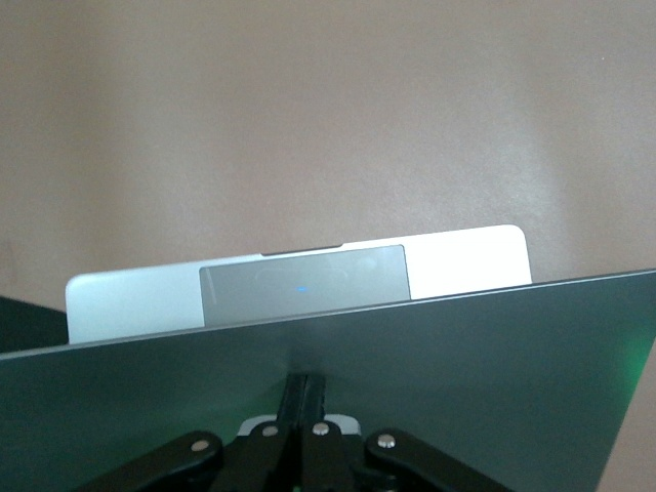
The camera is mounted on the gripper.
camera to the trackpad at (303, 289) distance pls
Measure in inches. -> 10
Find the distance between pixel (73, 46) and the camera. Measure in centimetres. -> 27
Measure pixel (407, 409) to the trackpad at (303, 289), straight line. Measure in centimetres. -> 11
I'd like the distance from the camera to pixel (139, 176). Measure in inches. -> 10
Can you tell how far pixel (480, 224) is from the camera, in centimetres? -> 27
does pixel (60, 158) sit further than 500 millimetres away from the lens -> nope
